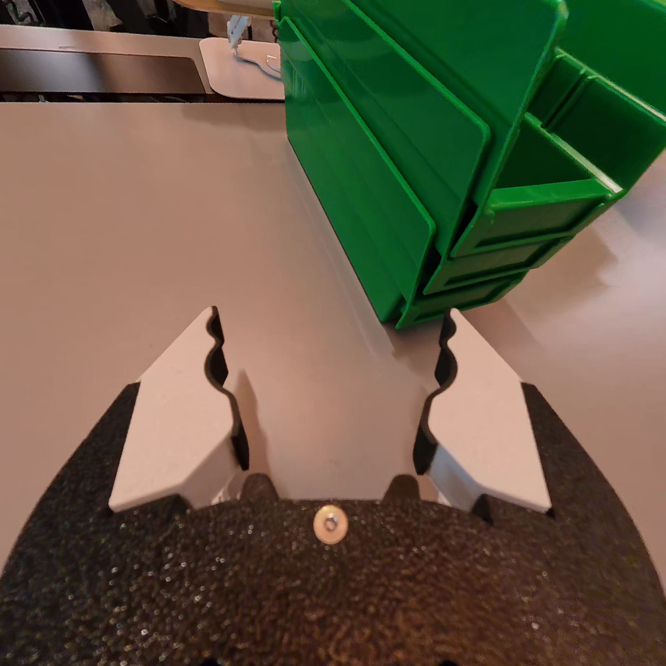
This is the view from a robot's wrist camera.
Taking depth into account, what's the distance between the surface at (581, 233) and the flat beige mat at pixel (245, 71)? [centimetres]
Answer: 47.7cm
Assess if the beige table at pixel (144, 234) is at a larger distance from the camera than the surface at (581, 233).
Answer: no
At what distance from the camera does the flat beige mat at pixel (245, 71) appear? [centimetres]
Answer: 37.7cm
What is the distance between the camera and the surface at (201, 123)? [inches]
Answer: 12.3in
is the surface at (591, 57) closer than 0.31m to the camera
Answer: yes
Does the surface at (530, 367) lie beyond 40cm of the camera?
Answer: no
